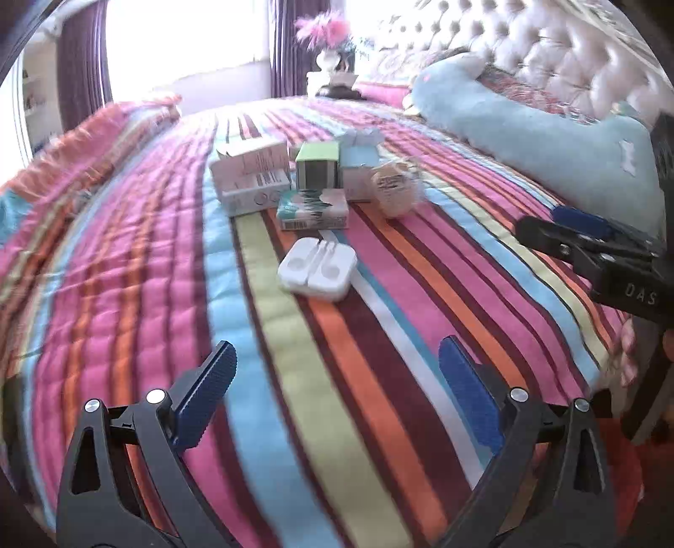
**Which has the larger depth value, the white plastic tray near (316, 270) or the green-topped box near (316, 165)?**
Between the white plastic tray near (316, 270) and the green-topped box near (316, 165), the more distant from the lens is the green-topped box.

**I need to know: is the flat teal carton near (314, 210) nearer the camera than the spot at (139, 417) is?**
Nope.

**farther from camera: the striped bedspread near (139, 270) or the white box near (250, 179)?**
Of the striped bedspread near (139, 270) and the white box near (250, 179), the one with the larger depth is the white box.

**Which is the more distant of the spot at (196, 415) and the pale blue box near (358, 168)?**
Of the spot at (196, 415) and the pale blue box near (358, 168), the more distant from the viewpoint is the pale blue box near (358, 168).

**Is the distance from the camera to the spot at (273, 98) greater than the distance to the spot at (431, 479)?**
Yep.

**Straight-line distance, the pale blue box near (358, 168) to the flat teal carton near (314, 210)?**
The pale blue box near (358, 168) and the flat teal carton near (314, 210) are 7.5 cm apart.

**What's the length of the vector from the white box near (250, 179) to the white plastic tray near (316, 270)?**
A straight line from the white box near (250, 179) to the white plastic tray near (316, 270) would be 15.8 cm long.

